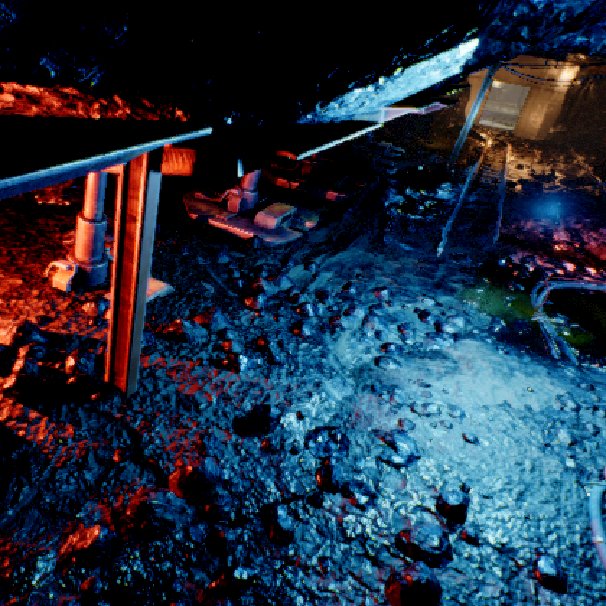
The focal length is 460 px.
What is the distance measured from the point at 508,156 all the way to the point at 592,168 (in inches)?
102

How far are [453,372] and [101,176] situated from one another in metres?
3.91

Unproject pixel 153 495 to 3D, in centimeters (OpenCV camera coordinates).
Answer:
(-91, 116, 277)

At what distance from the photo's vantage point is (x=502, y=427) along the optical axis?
13.9 feet

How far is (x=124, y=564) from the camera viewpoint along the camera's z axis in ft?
8.30

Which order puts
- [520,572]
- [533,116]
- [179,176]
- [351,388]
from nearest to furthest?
1. [520,572]
2. [351,388]
3. [179,176]
4. [533,116]

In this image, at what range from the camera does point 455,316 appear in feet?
19.3

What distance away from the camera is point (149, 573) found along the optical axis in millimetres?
2546

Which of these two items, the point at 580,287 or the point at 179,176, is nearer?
the point at 580,287

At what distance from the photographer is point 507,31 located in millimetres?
6150

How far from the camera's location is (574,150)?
20583mm

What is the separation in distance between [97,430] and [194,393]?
0.78 meters

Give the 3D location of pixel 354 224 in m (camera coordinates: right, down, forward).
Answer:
(0.89, -1.41, 8.25)

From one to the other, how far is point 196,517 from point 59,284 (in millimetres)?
2689

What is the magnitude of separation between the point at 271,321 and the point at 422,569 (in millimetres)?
2717

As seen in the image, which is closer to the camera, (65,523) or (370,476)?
(65,523)

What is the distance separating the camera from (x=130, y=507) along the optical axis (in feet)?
8.84

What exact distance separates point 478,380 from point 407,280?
2166 mm

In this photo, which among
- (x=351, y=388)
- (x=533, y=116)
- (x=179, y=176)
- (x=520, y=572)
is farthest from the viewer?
(x=533, y=116)

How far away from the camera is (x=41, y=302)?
4.14m

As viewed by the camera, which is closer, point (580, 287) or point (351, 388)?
point (351, 388)

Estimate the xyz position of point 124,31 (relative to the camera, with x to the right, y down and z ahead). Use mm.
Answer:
(-706, -1075, 1737)

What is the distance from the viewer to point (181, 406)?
3518mm
